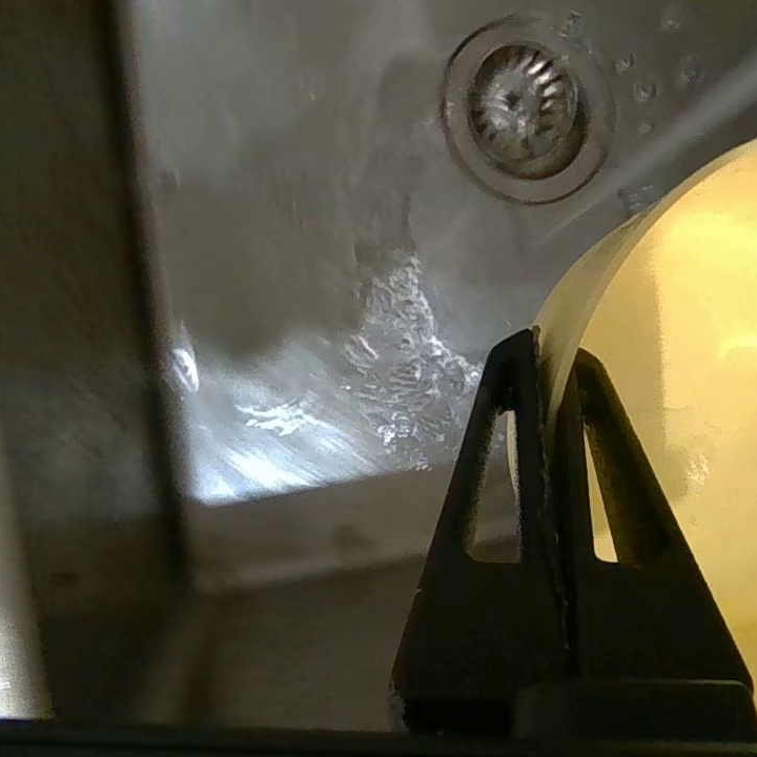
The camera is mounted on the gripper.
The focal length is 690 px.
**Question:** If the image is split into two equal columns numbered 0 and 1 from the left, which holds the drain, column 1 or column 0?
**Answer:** column 1

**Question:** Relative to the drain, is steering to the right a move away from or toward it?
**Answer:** toward

